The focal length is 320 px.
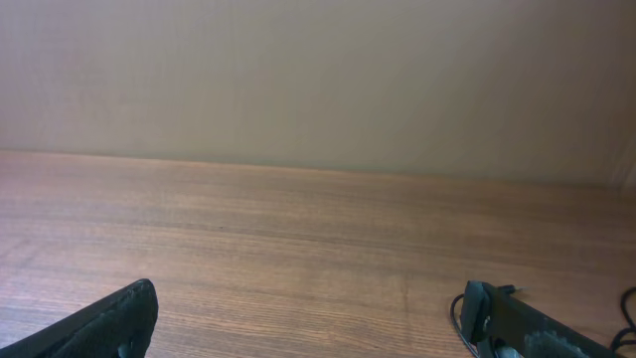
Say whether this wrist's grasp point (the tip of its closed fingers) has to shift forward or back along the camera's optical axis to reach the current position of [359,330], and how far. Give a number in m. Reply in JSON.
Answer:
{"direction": "forward", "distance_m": 0.210}

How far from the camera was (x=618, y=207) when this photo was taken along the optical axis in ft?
1.743

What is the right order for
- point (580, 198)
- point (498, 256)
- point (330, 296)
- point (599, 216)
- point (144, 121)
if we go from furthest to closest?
point (144, 121) → point (580, 198) → point (599, 216) → point (498, 256) → point (330, 296)

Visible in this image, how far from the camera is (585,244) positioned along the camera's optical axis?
0.437m

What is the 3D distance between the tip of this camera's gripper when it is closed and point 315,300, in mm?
259

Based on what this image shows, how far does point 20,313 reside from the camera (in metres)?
0.312

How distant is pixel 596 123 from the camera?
1.860 feet

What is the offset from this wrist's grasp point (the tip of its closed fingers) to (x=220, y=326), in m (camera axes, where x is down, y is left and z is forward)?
(0.106, 0.090, 0.210)

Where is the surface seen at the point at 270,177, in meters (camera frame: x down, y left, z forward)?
(-0.001, 0.082, 0.602)

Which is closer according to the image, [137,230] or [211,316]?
[211,316]

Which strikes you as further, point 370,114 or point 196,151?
point 196,151

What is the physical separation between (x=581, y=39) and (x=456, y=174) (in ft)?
0.949

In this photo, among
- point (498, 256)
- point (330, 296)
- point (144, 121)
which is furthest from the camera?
point (144, 121)

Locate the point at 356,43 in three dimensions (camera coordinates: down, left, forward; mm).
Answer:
(-230, -71, 548)

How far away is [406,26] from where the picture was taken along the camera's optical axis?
1.736 feet

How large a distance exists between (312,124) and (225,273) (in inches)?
13.50

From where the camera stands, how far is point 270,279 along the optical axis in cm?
36.2

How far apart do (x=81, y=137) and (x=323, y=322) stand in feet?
2.174

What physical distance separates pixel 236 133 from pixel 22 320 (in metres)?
0.423

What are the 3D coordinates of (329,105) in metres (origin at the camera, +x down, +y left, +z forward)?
(-0.134, -0.027, 0.601)

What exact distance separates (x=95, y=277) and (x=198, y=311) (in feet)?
0.446

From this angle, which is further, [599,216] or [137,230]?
[599,216]

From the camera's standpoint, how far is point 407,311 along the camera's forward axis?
0.325 meters

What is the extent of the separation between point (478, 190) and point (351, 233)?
0.919ft

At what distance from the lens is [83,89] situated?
24.82 inches

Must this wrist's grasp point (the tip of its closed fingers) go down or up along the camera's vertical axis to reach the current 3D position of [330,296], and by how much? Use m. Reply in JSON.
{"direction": "down", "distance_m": 0.091}

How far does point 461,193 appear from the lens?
0.562 meters
